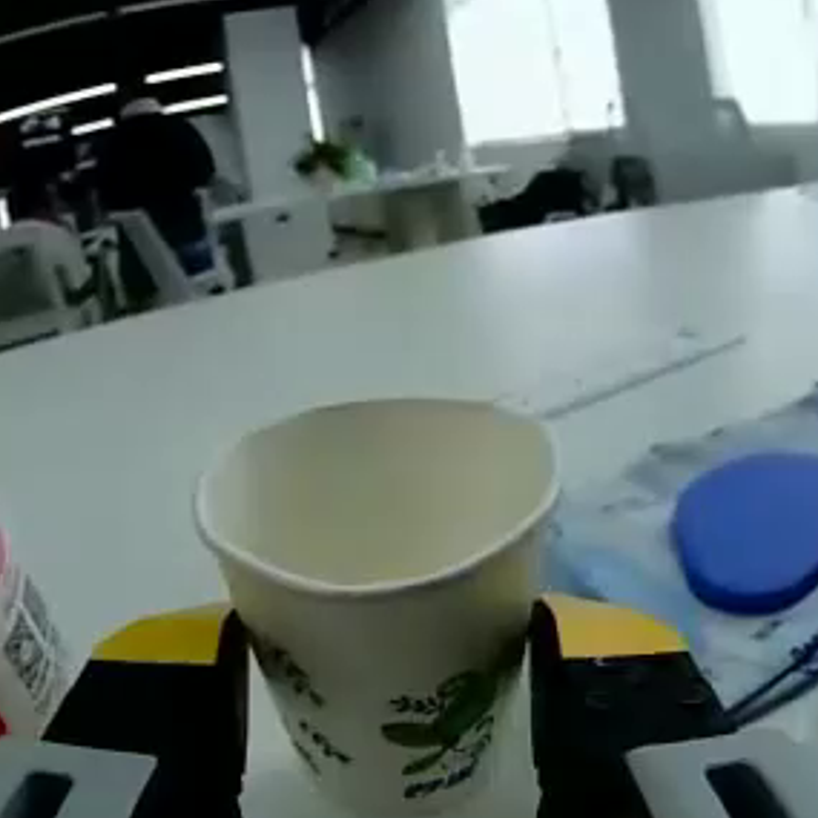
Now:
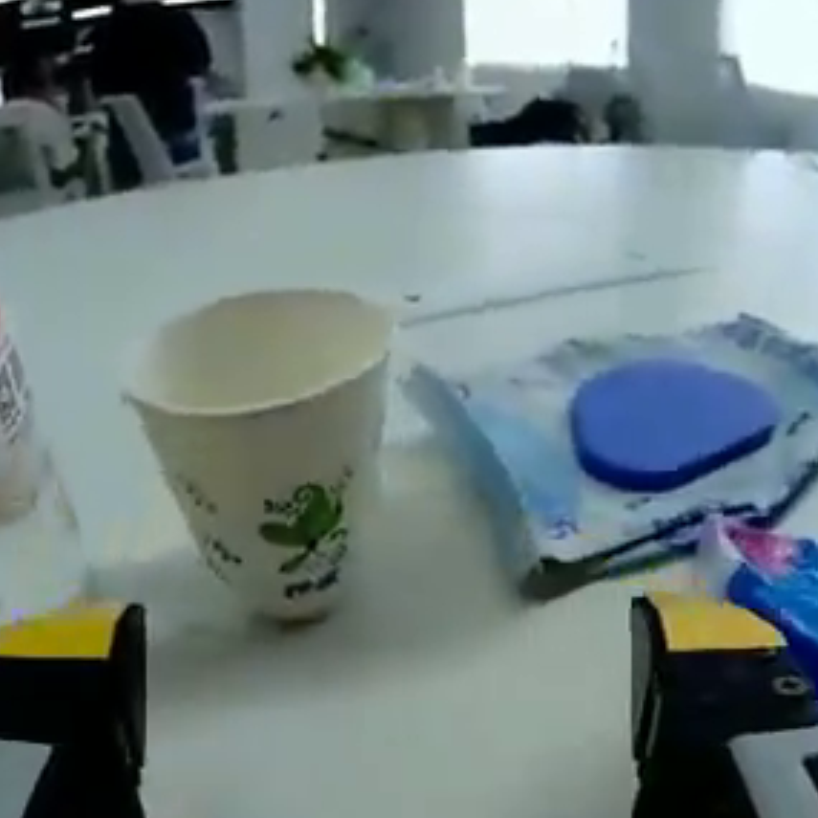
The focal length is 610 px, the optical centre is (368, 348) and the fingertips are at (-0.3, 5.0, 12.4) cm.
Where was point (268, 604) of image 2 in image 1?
[379, 806]
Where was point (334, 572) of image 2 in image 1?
[471, 765]
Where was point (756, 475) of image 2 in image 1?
out of view
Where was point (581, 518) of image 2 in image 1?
[713, 662]
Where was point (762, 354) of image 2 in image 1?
out of view
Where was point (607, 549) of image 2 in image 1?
[748, 695]
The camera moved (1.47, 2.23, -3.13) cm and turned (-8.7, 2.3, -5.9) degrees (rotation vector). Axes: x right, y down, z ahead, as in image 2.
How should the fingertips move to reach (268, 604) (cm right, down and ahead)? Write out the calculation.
In image 1: (379, 806)
Lens distortion: too large to triangulate
Estimated depth ≈ 15.9 cm
Right of the camera ≈ -2.8 cm
Down from the camera ≈ 7.2 cm
Offset = (right, down, depth) - fingertips = (-2.8, 7.2, 15.9) - (-0.3, 5.0, 12.4) = (-2.5, 2.2, 3.5) cm
Between the fingers? no
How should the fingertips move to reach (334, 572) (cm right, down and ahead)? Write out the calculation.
In image 1: (471, 765)
Lens distortion: too large to triangulate
Estimated depth ≈ 16.2 cm
Right of the camera ≈ -1.0 cm
Down from the camera ≈ 6.2 cm
Offset = (right, down, depth) - fingertips = (-1.0, 6.2, 16.2) - (-0.3, 5.0, 12.4) = (-0.7, 1.2, 3.8) cm
Between the fingers? no
